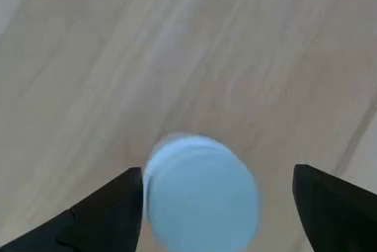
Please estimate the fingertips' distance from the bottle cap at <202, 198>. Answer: That's about 1.4 cm.
